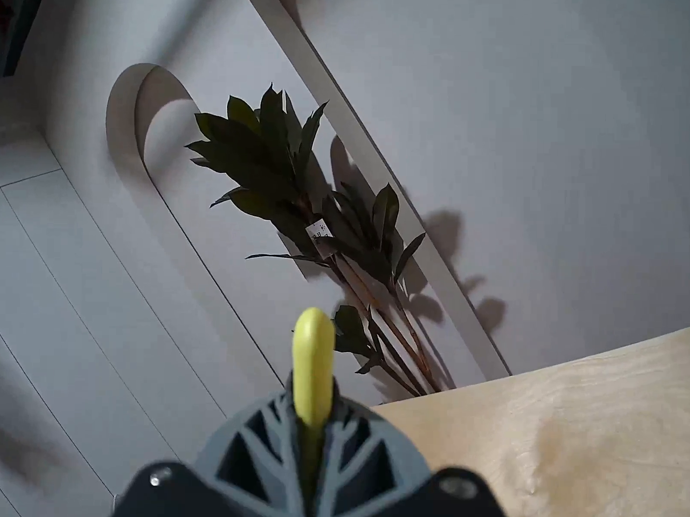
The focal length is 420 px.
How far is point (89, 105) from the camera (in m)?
2.128
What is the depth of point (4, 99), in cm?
234.1
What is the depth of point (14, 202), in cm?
220.6
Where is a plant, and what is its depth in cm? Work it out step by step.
Position in the image: (260, 147)
Endpoints: (227, 110), (426, 352)
Size in the image = sqrt((426 - 227)^2 + (352 - 110)^2) = 313 px
Actual size ≈ 107.8 cm
Depth = focal length * actual size / size in the image = 420 * 107.8 / 313 = 144.7 cm
